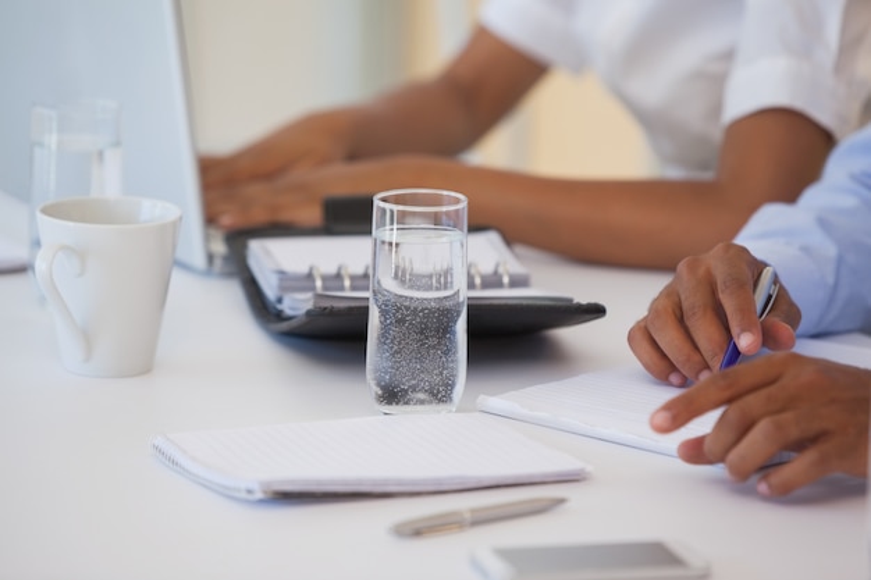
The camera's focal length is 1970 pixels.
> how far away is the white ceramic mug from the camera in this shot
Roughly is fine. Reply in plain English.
Close to 118 cm.
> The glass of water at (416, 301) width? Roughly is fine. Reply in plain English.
5 cm wide.
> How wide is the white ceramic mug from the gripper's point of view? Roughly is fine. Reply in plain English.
I'd put it at 8 cm.
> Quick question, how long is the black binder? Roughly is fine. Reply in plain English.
23 cm, roughly.
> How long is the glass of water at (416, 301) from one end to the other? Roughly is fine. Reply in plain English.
around 13 cm
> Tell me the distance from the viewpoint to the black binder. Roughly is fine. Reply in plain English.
It's about 120 cm away.
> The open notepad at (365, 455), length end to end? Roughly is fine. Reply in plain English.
22 cm.
